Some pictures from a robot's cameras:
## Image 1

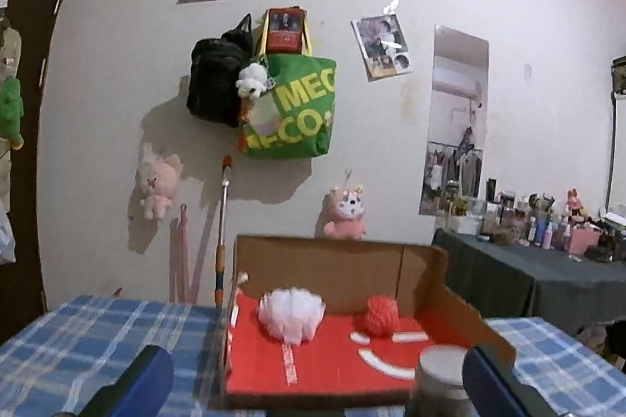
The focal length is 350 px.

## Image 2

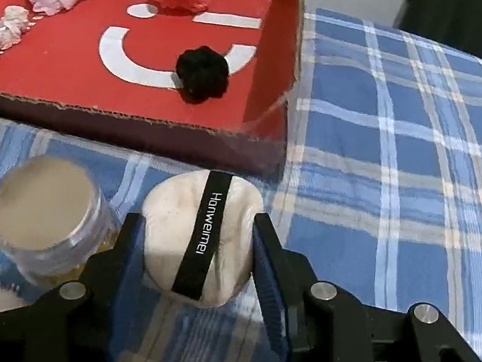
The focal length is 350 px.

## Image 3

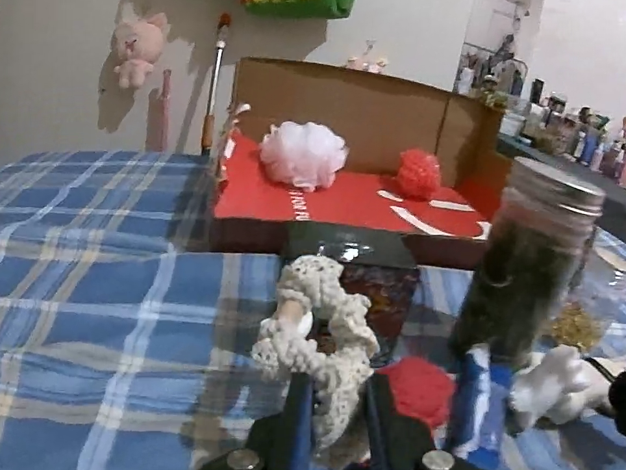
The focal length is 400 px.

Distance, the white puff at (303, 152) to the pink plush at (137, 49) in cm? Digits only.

97.3

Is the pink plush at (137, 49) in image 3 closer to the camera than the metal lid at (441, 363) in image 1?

nope

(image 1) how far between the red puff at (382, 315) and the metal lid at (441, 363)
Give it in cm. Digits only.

27.9

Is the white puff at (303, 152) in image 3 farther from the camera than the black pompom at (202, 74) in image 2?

yep

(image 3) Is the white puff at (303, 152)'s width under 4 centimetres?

nope

